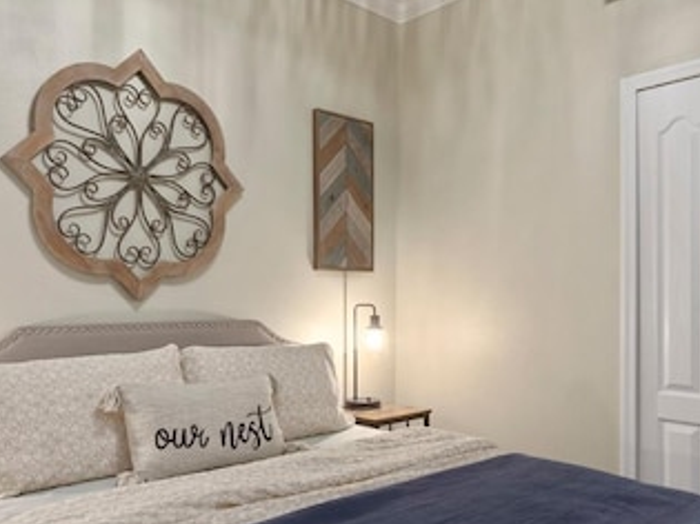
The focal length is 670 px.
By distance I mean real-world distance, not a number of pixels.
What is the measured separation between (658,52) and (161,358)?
7.91 feet

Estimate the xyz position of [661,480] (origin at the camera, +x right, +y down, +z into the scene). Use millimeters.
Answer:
(1322, 936, 2840)

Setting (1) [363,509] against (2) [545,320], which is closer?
(1) [363,509]

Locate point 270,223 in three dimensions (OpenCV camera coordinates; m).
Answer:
(-0.39, -0.18, 3.25)

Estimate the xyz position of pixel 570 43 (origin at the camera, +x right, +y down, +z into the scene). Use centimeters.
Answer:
(103, -102, 322)

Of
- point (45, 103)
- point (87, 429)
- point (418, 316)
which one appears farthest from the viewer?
point (418, 316)

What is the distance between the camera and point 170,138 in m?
2.85

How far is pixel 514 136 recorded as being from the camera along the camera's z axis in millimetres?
3407

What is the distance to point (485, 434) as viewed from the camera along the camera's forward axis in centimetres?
345

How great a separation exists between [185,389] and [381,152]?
2106 mm

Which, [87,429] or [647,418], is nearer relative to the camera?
[87,429]

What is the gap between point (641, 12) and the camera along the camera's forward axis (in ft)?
9.80

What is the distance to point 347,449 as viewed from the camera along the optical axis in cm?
218

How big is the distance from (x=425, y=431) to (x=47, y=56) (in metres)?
1.98

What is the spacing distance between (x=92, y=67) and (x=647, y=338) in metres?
2.55

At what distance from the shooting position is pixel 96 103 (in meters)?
2.64

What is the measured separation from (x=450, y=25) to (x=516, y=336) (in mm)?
1728

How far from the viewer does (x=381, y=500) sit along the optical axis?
1722 mm

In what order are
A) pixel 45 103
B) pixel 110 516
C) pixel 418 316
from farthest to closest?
pixel 418 316
pixel 45 103
pixel 110 516

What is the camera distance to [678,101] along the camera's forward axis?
113 inches

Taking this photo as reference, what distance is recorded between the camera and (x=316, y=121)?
3.45 meters

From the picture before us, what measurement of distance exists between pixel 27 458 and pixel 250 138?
1.78 meters

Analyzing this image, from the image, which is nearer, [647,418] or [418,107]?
[647,418]
